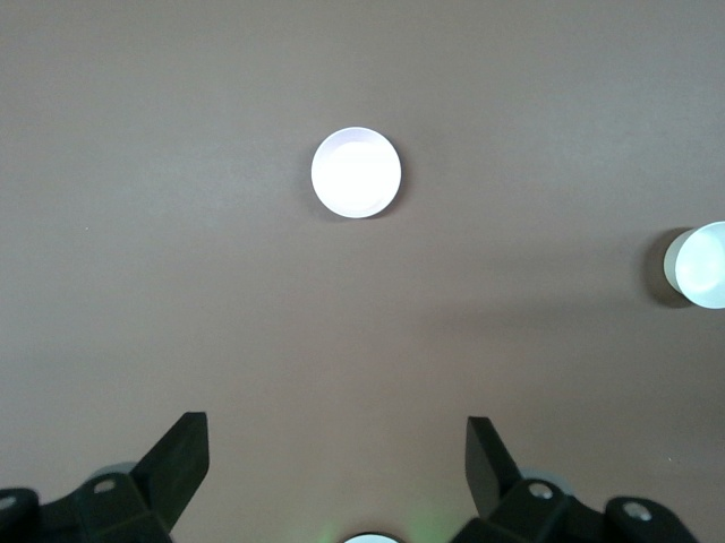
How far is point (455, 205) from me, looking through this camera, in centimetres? 63.4 centimetres
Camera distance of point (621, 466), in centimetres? 67.9 centimetres
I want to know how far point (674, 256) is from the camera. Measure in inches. 23.7 inches
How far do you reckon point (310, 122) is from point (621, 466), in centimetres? 70.5 centimetres
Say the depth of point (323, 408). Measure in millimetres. 682 millimetres
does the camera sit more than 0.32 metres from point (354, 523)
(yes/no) yes
